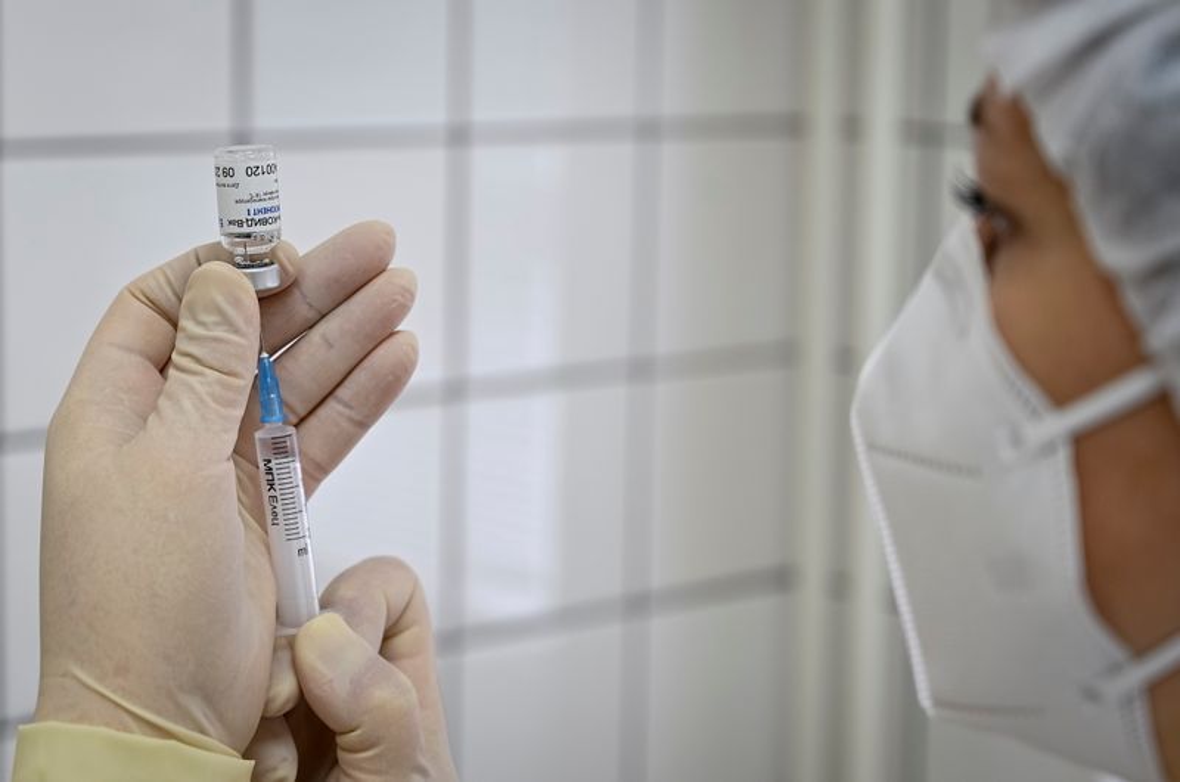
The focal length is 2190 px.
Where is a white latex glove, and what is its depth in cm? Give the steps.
Pixel: (199, 480)
Edges: (89, 723), (363, 223)
Size in the image = √((363 − 89)² + (723 − 223)²) = 570 px
Physical size ≈ 16.9 cm
Depth = focal length × physical size ÷ size in the image = 2190 × 16.9 ÷ 570 = 64.9 cm
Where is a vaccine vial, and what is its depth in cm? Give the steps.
Pixel: (250, 208)
Edges: (241, 145), (260, 289)
Size in the image = √((260 − 241)² + (289 − 145)²) = 145 px
Physical size ≈ 4.3 cm
Depth = focal length × physical size ÷ size in the image = 2190 × 4.3 ÷ 145 = 64.9 cm
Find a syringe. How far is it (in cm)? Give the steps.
Pixel: (283, 506)
Edges: (263, 353), (298, 627)
Size in the image = √((298 − 263)² + (627 − 353)²) = 276 px
Physical size ≈ 8.5 cm
Depth = focal length × physical size ÷ size in the image = 2190 × 8.5 ÷ 276 = 67.4 cm
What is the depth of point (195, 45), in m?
0.859
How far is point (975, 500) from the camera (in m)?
0.609
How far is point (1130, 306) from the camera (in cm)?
55.8
